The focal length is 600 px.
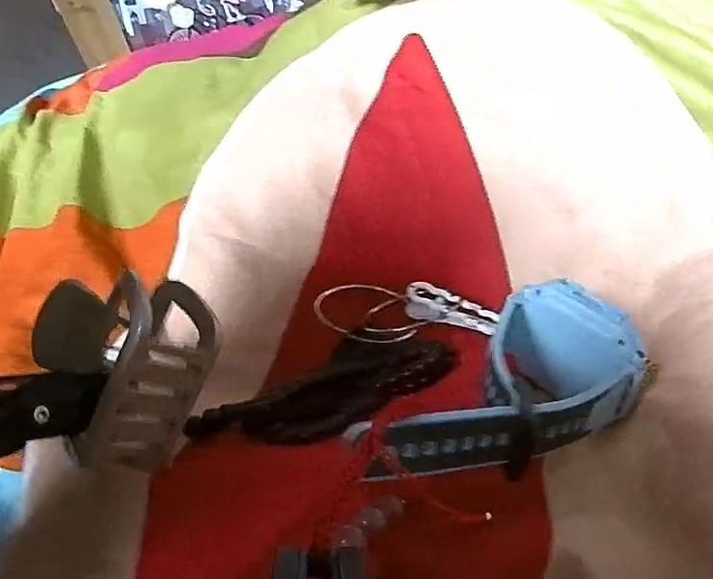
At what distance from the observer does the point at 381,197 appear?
292mm

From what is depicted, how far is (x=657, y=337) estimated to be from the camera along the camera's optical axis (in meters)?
0.210

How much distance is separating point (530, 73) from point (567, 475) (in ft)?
0.694

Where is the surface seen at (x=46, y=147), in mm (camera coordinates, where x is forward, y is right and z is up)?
(517, -296, 152)

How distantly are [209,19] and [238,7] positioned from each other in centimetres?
8.6

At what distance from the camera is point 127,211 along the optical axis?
0.374 metres

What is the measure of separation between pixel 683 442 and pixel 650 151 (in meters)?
0.147

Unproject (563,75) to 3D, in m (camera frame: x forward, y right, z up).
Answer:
(0.281, 0.105, 0.114)

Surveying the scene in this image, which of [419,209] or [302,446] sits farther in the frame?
[419,209]

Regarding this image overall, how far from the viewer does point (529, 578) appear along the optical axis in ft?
0.413

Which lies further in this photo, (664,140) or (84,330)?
(664,140)

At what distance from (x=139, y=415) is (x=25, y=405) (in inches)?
1.41

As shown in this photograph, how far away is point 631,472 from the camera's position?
0.161 m

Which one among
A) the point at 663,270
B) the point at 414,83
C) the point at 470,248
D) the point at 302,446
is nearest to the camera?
the point at 302,446

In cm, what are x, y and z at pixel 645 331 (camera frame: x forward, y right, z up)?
(21.5, 11.4, -1.2)

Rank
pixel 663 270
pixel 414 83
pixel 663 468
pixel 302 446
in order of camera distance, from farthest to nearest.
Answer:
pixel 414 83
pixel 663 270
pixel 302 446
pixel 663 468

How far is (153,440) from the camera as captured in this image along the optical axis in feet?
0.558

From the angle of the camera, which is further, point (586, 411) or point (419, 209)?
point (419, 209)

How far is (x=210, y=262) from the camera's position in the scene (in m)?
0.298

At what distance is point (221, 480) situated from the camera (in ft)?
0.571

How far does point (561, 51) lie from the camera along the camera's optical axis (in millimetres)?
284

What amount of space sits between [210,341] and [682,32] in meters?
0.285
